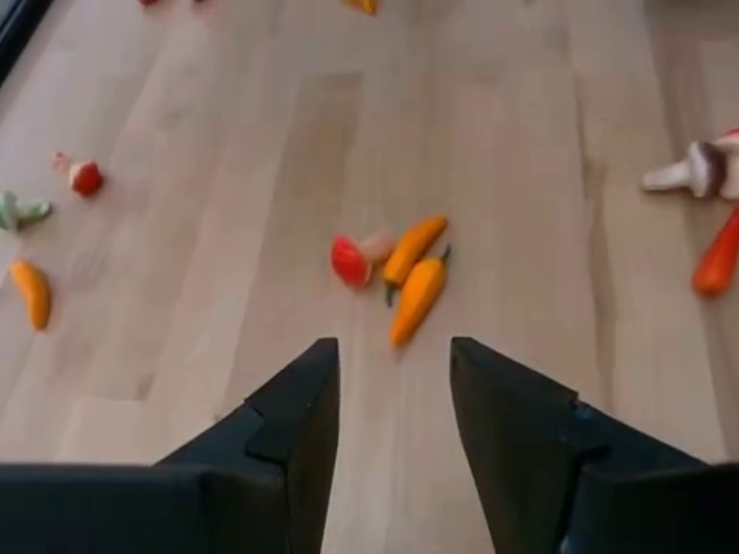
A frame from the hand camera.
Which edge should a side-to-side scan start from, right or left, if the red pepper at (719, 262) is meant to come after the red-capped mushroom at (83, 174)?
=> left
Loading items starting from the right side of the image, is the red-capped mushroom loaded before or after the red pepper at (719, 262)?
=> after
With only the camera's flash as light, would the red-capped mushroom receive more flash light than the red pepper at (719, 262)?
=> no
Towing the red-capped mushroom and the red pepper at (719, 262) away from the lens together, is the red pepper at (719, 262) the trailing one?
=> yes
